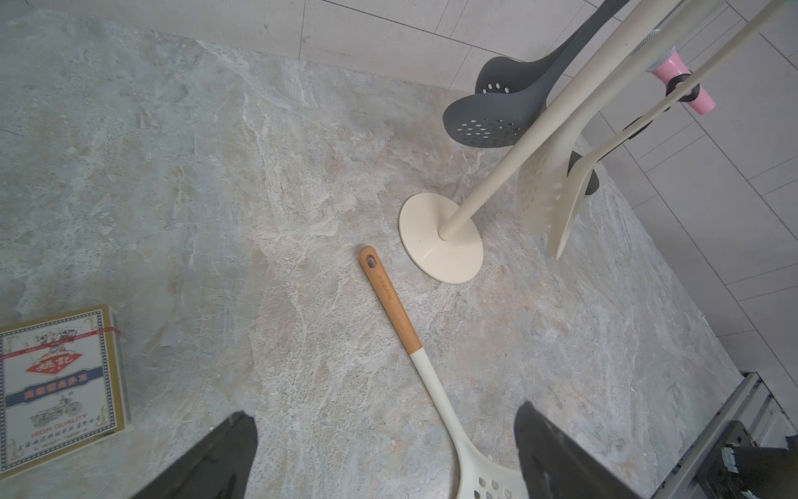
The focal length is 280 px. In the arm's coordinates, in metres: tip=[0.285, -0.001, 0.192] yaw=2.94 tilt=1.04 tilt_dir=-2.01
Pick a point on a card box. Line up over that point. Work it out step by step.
Card box: at (60, 379)
Spot straight below the gripper: (309, 429)
Error right in the picture ≈ -0.169 m
Error up in the picture ≈ 0.027 m
Picture right, in the arm's axes = (cos(yaw), sin(yaw)) = (cos(2.94), sin(2.94)) = (-0.980, 0.200)
Picture up, in the arm's axes = (-sin(yaw), cos(yaw)) = (-0.200, -0.980)
Move = error right × picture right + error up × picture up = -0.169 × (-0.980, 0.200) + 0.027 × (-0.200, -0.980) = (0.160, -0.060) m
Target = tip + move = (0.285, -0.001) + (0.160, -0.060) = (0.445, -0.061) m
Length of the move = √(0.160² + (-0.060)²) = 0.171 m
Already lined up (within 0.02 m)? 0.171 ≥ 0.02, so no
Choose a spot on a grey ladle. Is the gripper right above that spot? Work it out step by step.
Grey ladle: at (497, 112)
Spot straight below the gripper: (309, 429)
Error right in the picture ≈ 0.117 m
Error up in the picture ≈ 0.240 m
Picture right, in the arm's axes = (cos(yaw), sin(yaw)) = (cos(2.94), sin(2.94)) = (-0.980, 0.200)
Picture up, in the arm's axes = (-sin(yaw), cos(yaw)) = (-0.200, -0.980)
Move = error right × picture right + error up × picture up = 0.117 × (-0.980, 0.200) + 0.240 × (-0.200, -0.980) = (-0.163, -0.212) m
Target = tip + move = (0.285, -0.001) + (-0.163, -0.212) = (0.122, -0.213) m
Length of the move = √((-0.163)² + (-0.212)²) = 0.267 m
Lined up (within 0.02 m)? 0.267 ≥ 0.02, so no
